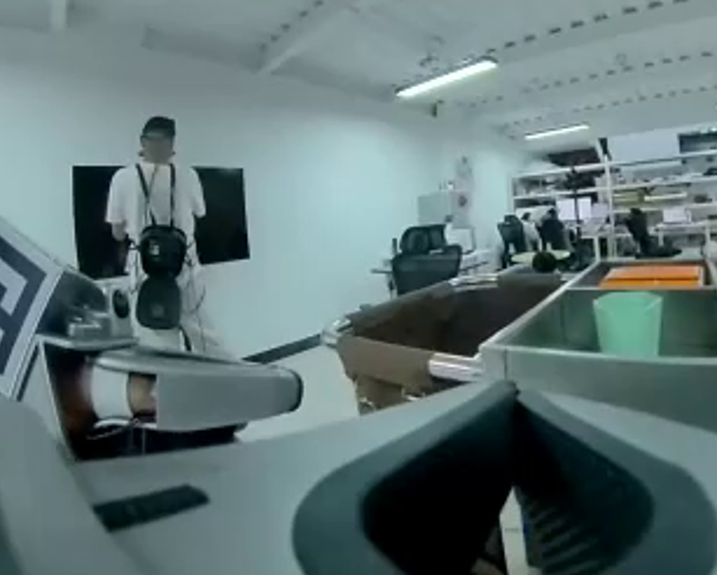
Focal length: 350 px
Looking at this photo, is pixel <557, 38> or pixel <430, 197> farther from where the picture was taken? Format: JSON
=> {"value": "pixel <430, 197>"}
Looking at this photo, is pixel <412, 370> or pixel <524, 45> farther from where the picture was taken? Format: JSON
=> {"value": "pixel <524, 45>"}
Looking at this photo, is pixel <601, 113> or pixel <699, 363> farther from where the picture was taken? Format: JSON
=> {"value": "pixel <601, 113>"}
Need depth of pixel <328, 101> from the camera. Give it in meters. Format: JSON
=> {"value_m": 3.66}
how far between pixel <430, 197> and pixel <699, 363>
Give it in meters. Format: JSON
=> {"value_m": 4.23}
